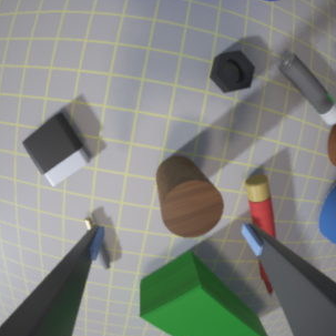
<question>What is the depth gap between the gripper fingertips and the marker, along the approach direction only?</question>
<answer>approx. 4.8 centimeters</answer>
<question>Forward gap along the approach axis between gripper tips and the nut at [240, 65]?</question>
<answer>approx. 5.9 centimeters</answer>
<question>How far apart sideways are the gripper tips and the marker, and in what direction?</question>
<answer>6.9 centimeters to the right</answer>
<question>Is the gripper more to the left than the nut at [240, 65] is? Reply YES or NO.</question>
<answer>YES</answer>
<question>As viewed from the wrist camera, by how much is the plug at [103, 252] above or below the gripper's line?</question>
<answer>5.5 centimeters down</answer>
